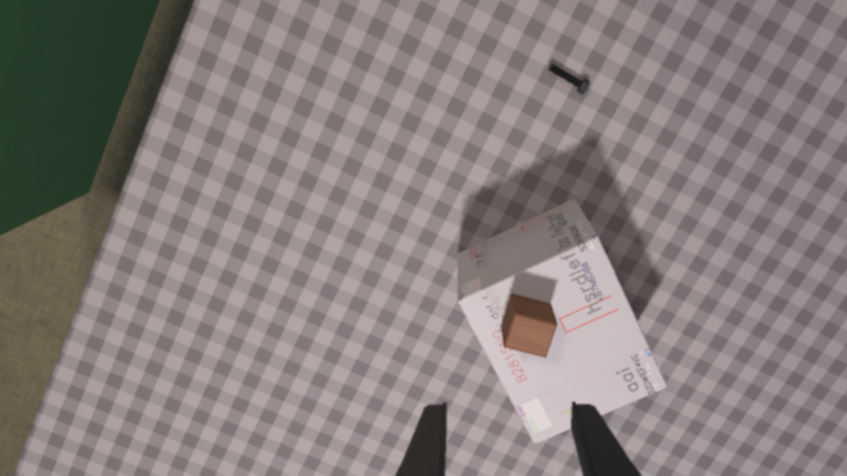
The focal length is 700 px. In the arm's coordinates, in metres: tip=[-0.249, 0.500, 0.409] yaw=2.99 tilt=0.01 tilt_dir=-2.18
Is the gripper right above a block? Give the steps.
Block: pixel (528, 326)
Going straight down, the gripper lands at: (469, 101)
Offset right in the image ≈ 0.032 m
Offset up in the image ≈ -0.114 m
Image right, in the arm's axes = (cos(yaw), sin(yaw)) = (cos(2.99), sin(2.99)) = (-0.989, 0.151)
Image up, in the arm's axes = (-sin(yaw), cos(yaw)) = (-0.151, -0.989)
Move = offset right * image right + offset up * image up = 0.032 * (-0.989, 0.151) + (-0.114) * (-0.151, -0.989) = (-0.014, 0.118) m
Target = tip + move = (-0.249, 0.500) + (-0.014, 0.118) = (-0.263, 0.618) m
Length of the move = sqrt((-0.014)^2 + 0.118^2) = 0.119 m
Lined up (within 0.02 m)? 0.119 >= 0.02, so no
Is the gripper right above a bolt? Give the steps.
Bolt: pixel (571, 78)
Going straight down, the gripper lands at: (469, 101)
Offset right in the image ≈ 0.068 m
Offset up in the image ≈ 0.017 m
Image right, in the arm's axes = (cos(yaw), sin(yaw)) = (cos(2.99), sin(2.99)) = (-0.989, 0.151)
Image up, in the arm's axes = (-sin(yaw), cos(yaw)) = (-0.151, -0.989)
Move = offset right * image right + offset up * image up = 0.068 * (-0.989, 0.151) + 0.017 * (-0.151, -0.989) = (-0.070, -0.007) m
Target = tip + move = (-0.249, 0.500) + (-0.070, -0.007) = (-0.319, 0.493) m
Length of the move = sqrt((-0.070)^2 + (-0.007)^2) = 0.070 m
Lined up (within 0.02 m)? 0.070 >= 0.02, so no
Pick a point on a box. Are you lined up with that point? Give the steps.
Box: pixel (583, 306)
Going straight down, the gripper lands at: (469, 101)
Offset right in the image ≈ 0.068 m
Offset up in the image ≈ -0.115 m
Image right, in the arm's axes = (cos(yaw), sin(yaw)) = (cos(2.99), sin(2.99)) = (-0.989, 0.151)
Image up, in the arm's axes = (-sin(yaw), cos(yaw)) = (-0.151, -0.989)
Move = offset right * image right + offset up * image up = 0.068 * (-0.989, 0.151) + (-0.115) * (-0.151, -0.989) = (-0.050, 0.124) m
Target = tip + move = (-0.249, 0.500) + (-0.050, 0.124) = (-0.299, 0.624) m
Length of the move = sqrt((-0.050)^2 + 0.124^2) = 0.134 m
Lined up (within 0.02 m)? 0.134 >= 0.02, so no
